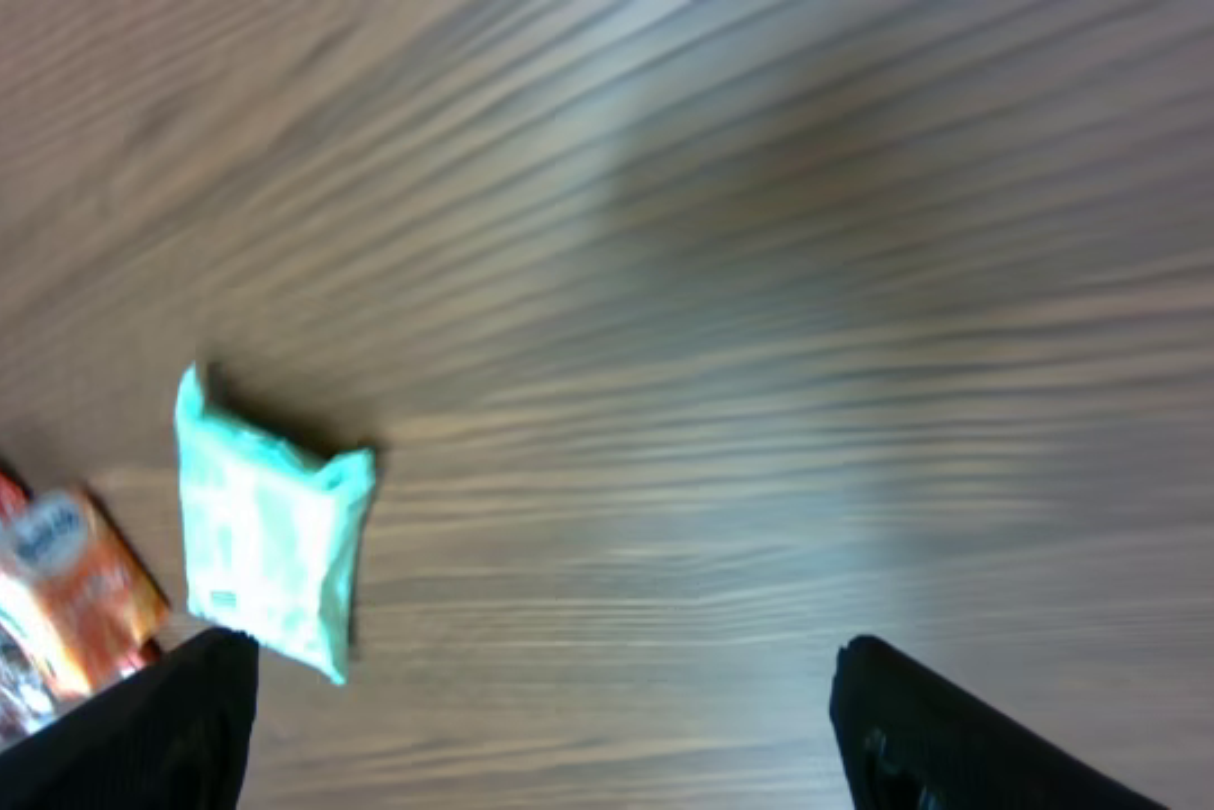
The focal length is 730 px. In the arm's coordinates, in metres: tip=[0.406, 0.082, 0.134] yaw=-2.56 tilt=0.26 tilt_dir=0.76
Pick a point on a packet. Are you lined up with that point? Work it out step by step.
Packet: pixel (57, 581)
Where the gripper would land: (670, 311)
Gap right in the image ≈ -0.239 m
Gap up in the image ≈ -0.129 m
Image right, in the arm's axes = (cos(yaw), sin(yaw)) = (cos(-2.56), sin(-2.56)) = (-0.836, -0.549)
Image up, in the arm's axes = (-sin(yaw), cos(yaw)) = (0.549, -0.836)
Move = gap right * image right + gap up * image up = -0.239 * (-0.836, -0.549) + (-0.129) * (0.549, -0.836) = (0.129, 0.239) m
Goal = tip + move = (0.406, 0.082) + (0.129, 0.239) = (0.535, 0.321) m
Length of the move = sqrt(0.129^2 + 0.239^2) = 0.272 m
Lined up (within 0.02 m)? 0.272 >= 0.02, so no
